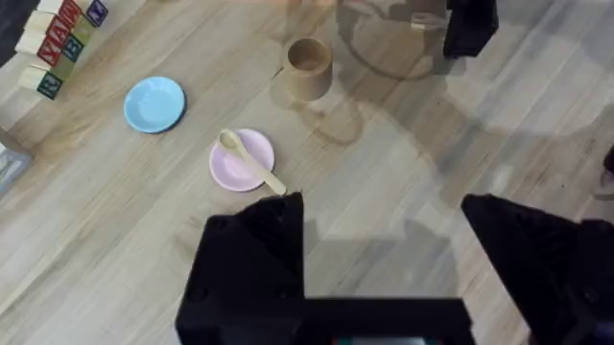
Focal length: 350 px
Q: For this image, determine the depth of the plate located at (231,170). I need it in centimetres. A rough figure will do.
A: ~43 centimetres.
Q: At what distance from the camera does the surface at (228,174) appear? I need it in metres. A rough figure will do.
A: ~0.42 metres.
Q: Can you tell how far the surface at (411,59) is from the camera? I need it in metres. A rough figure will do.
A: ~0.46 metres.
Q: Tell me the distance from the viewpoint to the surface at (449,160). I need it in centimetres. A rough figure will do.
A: ~42 centimetres.
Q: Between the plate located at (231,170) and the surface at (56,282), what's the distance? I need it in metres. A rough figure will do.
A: ~0.24 metres.
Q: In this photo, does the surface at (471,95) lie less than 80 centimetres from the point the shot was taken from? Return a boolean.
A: True
